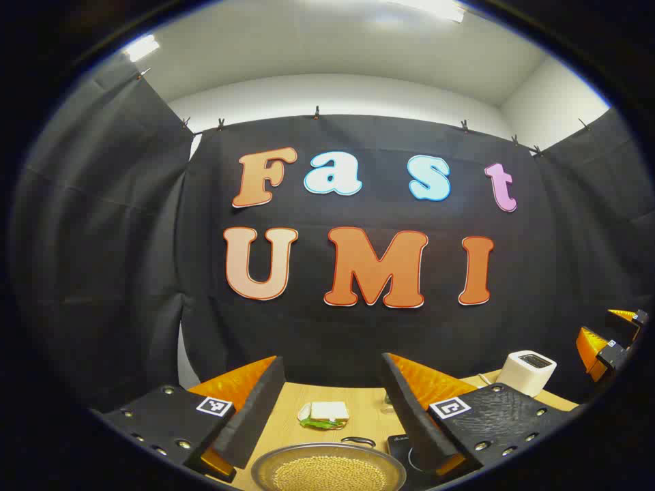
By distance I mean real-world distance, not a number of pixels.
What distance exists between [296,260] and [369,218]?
0.290m

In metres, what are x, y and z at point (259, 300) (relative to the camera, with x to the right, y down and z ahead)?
(-0.237, 0.216, 0.703)

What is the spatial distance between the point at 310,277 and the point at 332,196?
0.323 metres

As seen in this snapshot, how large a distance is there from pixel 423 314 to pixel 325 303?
34.3 cm

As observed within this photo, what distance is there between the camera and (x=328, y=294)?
68.4cm

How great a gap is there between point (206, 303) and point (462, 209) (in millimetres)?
1062

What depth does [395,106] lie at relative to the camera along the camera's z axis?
81.2 cm

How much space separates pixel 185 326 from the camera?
67.5cm

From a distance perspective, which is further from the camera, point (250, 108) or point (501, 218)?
point (250, 108)

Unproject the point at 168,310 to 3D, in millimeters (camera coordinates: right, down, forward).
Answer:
(-609, 279, 626)

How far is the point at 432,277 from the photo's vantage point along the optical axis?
0.669 m

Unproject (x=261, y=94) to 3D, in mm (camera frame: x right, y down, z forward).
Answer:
(-398, -1022, 937)

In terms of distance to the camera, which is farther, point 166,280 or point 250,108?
point 250,108

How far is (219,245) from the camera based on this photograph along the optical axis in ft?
2.480

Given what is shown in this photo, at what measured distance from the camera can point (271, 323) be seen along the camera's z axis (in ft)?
2.283

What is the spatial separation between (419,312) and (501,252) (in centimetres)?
44.9

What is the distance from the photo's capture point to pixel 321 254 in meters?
0.706

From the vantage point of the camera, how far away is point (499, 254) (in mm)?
659

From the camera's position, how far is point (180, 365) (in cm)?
62.3

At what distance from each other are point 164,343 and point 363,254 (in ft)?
2.757
